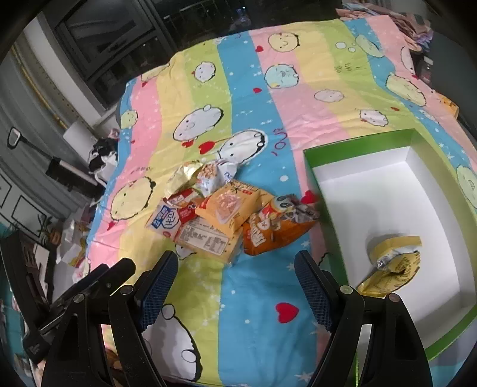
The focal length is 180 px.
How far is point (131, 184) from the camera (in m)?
0.437
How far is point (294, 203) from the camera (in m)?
0.209
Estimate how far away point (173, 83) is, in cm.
49.8
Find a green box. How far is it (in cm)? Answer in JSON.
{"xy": [358, 146], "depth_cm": 19.9}
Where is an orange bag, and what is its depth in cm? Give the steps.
Pixel: (274, 229)
Edges: (244, 249), (305, 203)
Span in the image = √((305 - 244)² + (249 - 203)²) = 76 px
True span ≈ 8.9 cm
Distance from the camera = focal length · true span / span in the image = 180 · 8.9 / 76 = 21.1 cm
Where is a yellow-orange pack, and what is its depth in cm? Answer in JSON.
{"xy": [230, 205], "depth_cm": 24.5}
